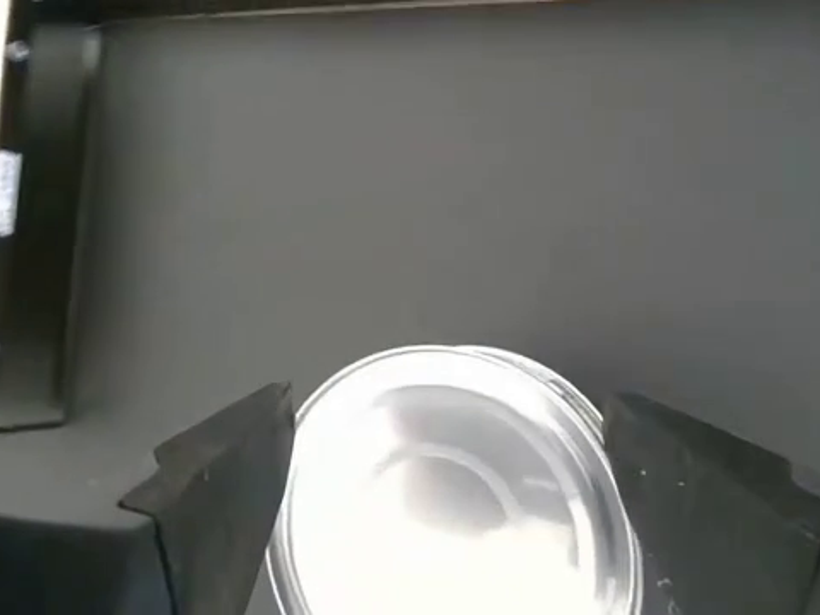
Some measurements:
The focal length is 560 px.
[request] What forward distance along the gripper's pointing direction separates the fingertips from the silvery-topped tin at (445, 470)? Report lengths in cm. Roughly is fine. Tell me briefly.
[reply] 3 cm ahead.
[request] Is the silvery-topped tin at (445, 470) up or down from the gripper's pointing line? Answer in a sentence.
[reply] Move the gripper down.
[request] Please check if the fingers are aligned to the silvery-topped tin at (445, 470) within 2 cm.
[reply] No.
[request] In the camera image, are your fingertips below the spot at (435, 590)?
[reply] No.
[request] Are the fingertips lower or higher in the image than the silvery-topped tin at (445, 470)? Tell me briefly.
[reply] In the image, the fingertips appear higher than the silvery-topped tin at (445, 470).
